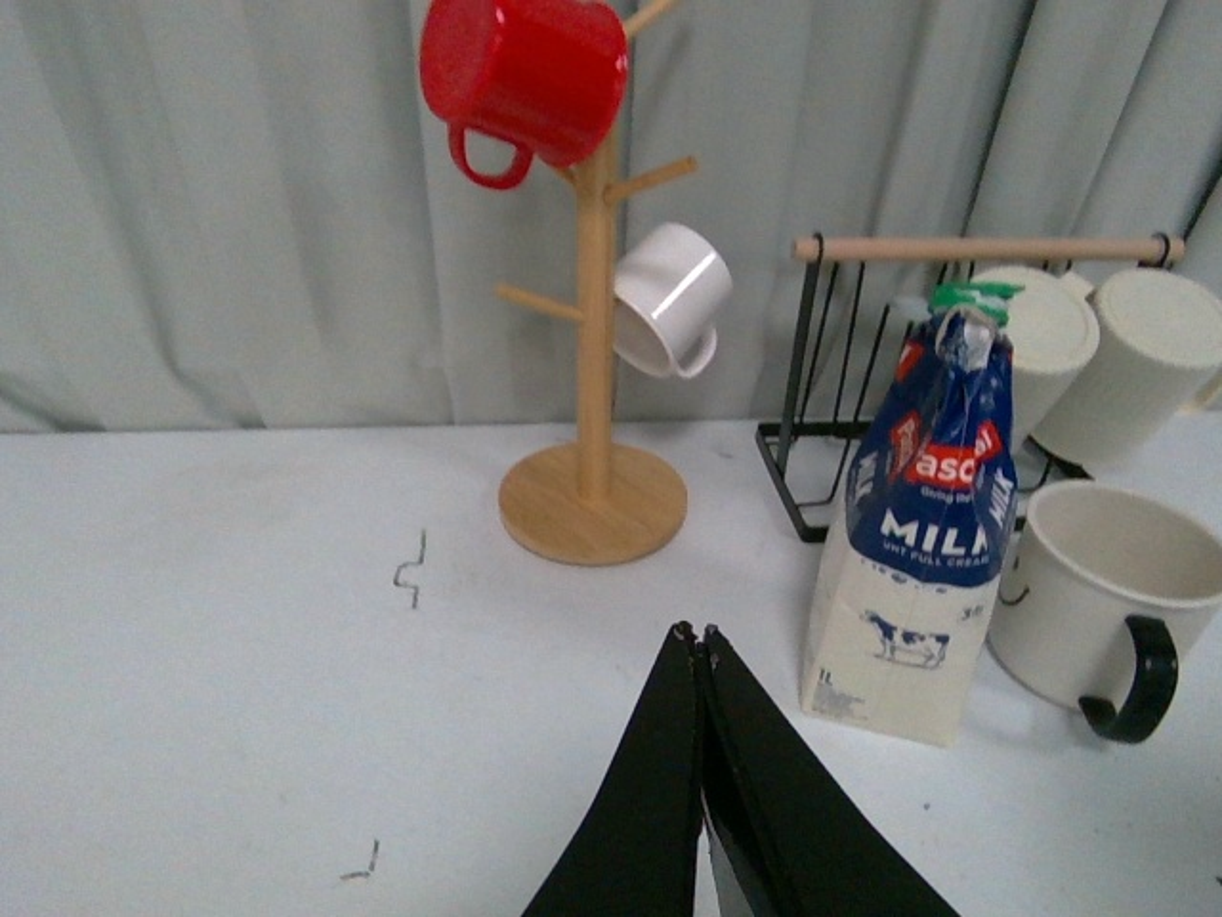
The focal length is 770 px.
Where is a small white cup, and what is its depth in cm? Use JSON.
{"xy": [673, 281], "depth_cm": 44.4}
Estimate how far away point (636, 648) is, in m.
0.415
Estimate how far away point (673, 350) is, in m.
0.449
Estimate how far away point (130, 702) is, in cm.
37.8
